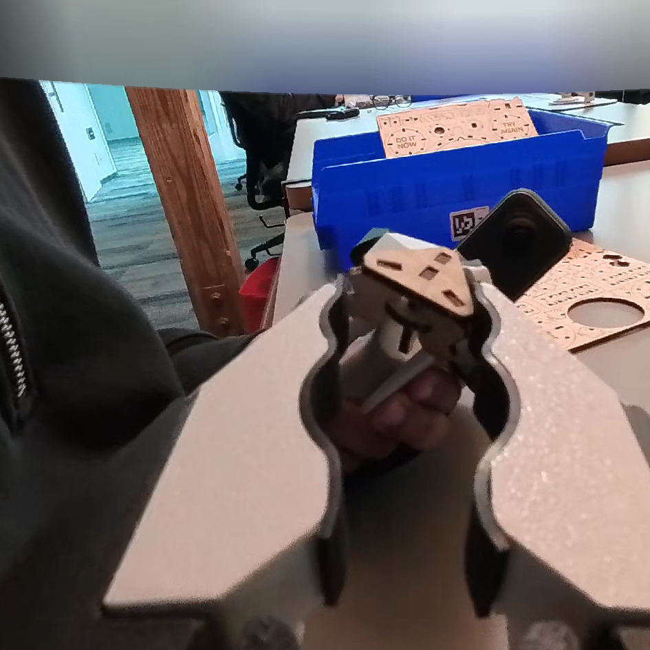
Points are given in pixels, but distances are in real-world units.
Euclidean the point at x=225, y=296–the point at x=19, y=126:
187.0 cm
the point at x=19, y=126 camera distance:
26.2 cm
further back: the point at x=605, y=397 or the point at x=465, y=415:
the point at x=465, y=415
further back: the point at x=587, y=601 or the point at x=455, y=574:
the point at x=455, y=574
the point at x=225, y=296 observed depth:
212.0 cm
